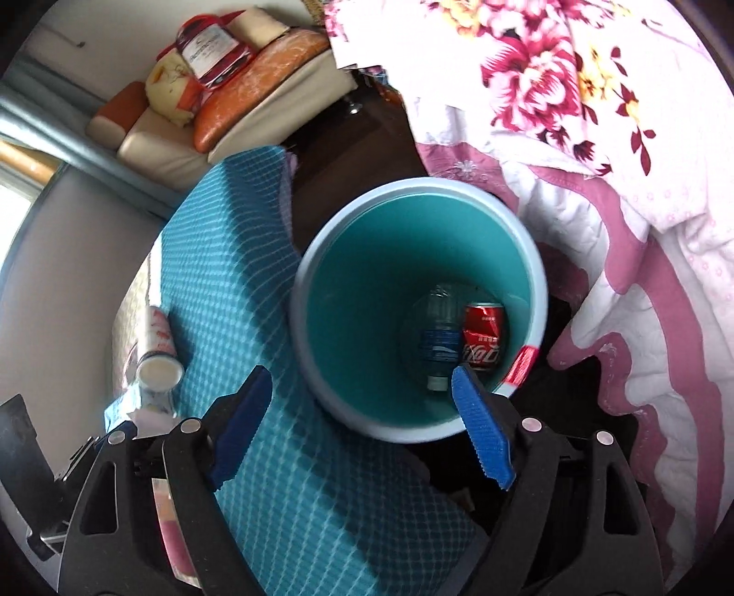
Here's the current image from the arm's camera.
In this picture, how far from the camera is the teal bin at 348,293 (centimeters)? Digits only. 33.5
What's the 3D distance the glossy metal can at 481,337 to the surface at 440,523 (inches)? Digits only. 10.0
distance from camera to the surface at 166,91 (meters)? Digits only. 0.776
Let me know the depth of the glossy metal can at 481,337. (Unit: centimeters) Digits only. 36.8
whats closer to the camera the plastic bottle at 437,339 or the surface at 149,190 plastic bottle at 437,339
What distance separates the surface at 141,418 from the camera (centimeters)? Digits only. 20.7
